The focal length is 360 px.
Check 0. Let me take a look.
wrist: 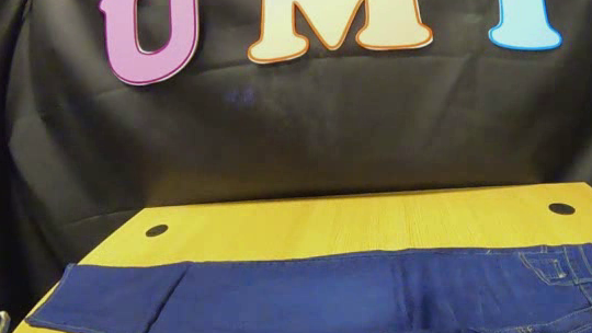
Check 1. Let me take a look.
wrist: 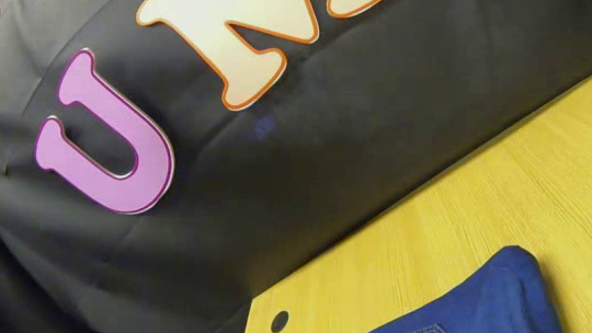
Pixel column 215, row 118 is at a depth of 59.1 cm.
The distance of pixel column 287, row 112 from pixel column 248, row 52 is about 13.2 cm.
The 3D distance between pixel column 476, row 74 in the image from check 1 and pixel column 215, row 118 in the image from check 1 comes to 43.7 cm.
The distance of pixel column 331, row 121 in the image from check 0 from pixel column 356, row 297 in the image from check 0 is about 36.6 cm.
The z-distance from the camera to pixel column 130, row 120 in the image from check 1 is 60.0 cm.
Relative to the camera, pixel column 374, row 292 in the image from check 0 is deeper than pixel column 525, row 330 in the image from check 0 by 12.0 cm.
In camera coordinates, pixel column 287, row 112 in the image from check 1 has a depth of 57.6 cm.
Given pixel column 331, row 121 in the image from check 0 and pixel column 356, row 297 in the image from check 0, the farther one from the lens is pixel column 331, row 121 in the image from check 0.
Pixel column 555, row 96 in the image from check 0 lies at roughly 53.8 cm from the camera.
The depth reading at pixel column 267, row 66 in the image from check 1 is 54.6 cm.
